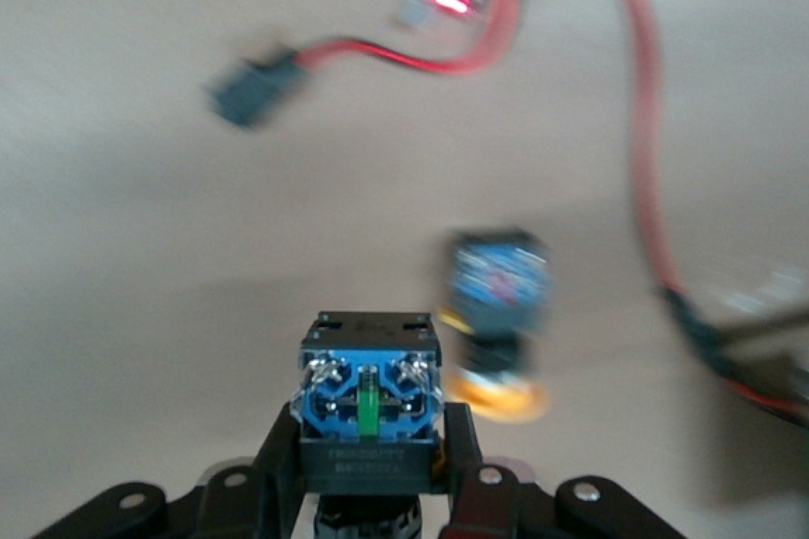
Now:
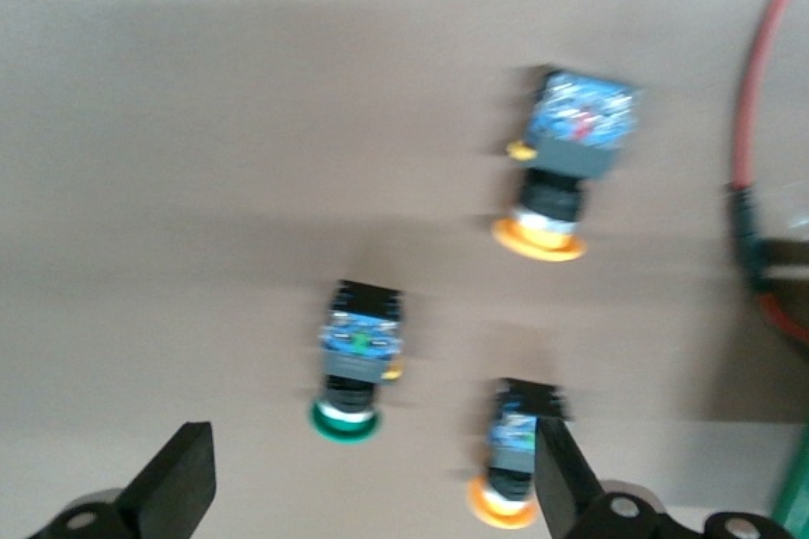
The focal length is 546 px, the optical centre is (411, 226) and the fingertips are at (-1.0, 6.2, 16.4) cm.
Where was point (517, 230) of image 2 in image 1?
[476, 391]
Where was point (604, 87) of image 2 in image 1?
[505, 248]
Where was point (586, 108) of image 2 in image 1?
[496, 270]
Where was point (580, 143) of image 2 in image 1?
[503, 302]
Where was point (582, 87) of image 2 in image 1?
[486, 253]
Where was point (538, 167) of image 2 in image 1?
[475, 333]
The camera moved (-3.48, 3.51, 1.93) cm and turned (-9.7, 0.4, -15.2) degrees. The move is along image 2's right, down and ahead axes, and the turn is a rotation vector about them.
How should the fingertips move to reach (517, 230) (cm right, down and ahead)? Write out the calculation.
Same point in image 1: (476, 391)
Lens distortion: small
Corrected for the turn = (476, 391) rotated by (9.7, -0.4, 15.2) degrees = (438, 305)
Parallax in x = 438 - 517 = -79 px
Pixels from centre = 438 - 411 = 27 px
Depth = (focal length × move right - pixels from centre × move ahead) / parallax = (546 × (-3.48) - 27 × 1.93) / (-79) = (-1900.08 - 52.11) / (-79) = -1952.19 / (-79) = 24.7 cm
Right of the camera = (x - centre x) × depth / focal length = (517 - 411) × 24.7 / 546 = 4.8 cm
Down from the camera = (y - centre y) × depth / focal length = (230 - 226) × 24.7 / 546 = 0.2 cm
Offset = (right, down, depth) - fingertips = (4.8, 0.2, 24.7) - (-1.0, 6.2, 16.4) = (5.8, -6.0, 8.3) cm
Would the fingertips close on that exact spot? no
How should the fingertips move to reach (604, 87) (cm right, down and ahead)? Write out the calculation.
Same point in image 1: (505, 248)
Lens distortion: small
Corrected for the turn = (505, 248) rotated by (9.7, -0.4, 15.2) degrees = (505, 180)
Parallax in x = 505 - 604 = -99 px
Pixels from centre = 505 - 411 = 94 px
Depth = (focal length × move right - pixels from centre × move ahead) / parallax = (546 × (-3.48) - 94 × 1.93) / (-99) = (-1900.08 - 181.42) / (-99) = -2081.5 / (-99) = 21.0 cm
Right of the camera = (x - centre x) × depth / focal length = (604 - 411) × 21.0 / 546 = 7.4 cm
Down from the camera = (y - centre y) × depth / focal length = (87 - 226) × 21.0 / 546 = -5.3 cm
Offset = (right, down, depth) - fingertips = (7.4, -5.3, 21.0) - (-1.0, 6.2, 16.4) = (8.4, -11.5, 4.6) cm
Would the fingertips close on that exact spot? no
